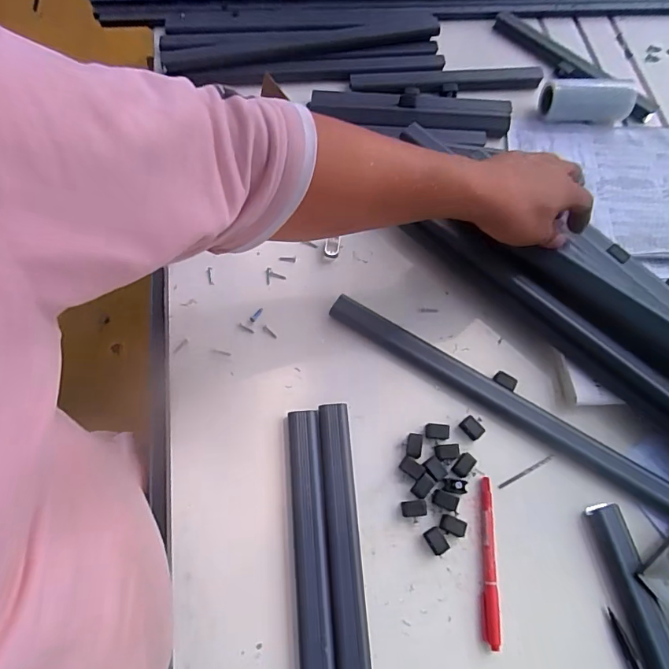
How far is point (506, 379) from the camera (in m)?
0.473
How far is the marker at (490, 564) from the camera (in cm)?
41.8
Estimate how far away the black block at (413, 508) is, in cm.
43.2
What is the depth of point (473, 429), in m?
0.457
